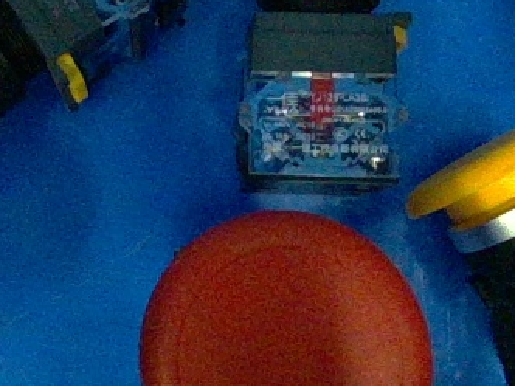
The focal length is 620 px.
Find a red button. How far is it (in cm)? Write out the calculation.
Pixel: (286, 354)
Endpoints: (141, 362), (432, 362)
Size in the image = 432 - 141 = 291 px
Actual size ≈ 3.7 cm
Depth = focal length * actual size / size in the image = 620 * 3.7 / 291 = 7.9 cm
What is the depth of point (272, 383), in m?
0.077
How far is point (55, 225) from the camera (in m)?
0.156
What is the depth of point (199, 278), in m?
0.081
